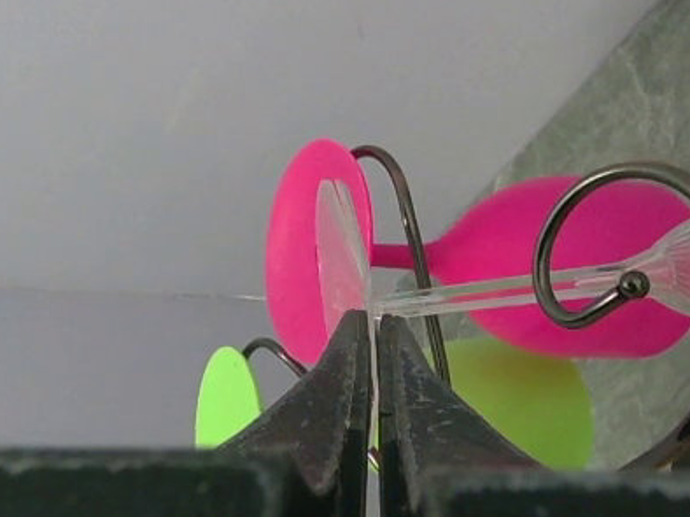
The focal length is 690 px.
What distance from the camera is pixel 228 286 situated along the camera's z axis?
0.68 meters

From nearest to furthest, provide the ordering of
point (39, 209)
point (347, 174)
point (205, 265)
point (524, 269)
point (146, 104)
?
point (347, 174)
point (524, 269)
point (146, 104)
point (39, 209)
point (205, 265)

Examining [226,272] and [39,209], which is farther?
[226,272]

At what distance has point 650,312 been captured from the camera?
0.880 feet

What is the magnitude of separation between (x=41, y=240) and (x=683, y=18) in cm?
52.3

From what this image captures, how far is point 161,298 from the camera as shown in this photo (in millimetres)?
649

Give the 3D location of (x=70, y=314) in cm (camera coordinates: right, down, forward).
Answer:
(-23.2, 4.7, 59.5)

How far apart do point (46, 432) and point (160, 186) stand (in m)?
0.20

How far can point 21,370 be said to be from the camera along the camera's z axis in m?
0.55

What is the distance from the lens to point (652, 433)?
0.48 meters

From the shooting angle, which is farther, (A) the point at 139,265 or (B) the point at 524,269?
(A) the point at 139,265

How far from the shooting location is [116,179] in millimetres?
526

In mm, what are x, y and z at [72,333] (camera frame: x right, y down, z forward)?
(-227, 63, 586)

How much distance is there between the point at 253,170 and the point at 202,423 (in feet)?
0.95

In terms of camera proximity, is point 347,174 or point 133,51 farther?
point 133,51

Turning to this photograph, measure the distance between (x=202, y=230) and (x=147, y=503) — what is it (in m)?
0.58

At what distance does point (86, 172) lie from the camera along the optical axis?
511 millimetres

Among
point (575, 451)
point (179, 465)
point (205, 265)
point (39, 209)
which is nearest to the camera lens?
point (179, 465)

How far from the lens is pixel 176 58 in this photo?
1.483 feet

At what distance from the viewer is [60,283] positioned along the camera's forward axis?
1.971 ft

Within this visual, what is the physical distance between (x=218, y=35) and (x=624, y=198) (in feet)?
0.94

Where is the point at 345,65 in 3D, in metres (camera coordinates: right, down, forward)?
(0.001, -0.140, 0.493)

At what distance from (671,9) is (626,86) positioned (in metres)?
0.07
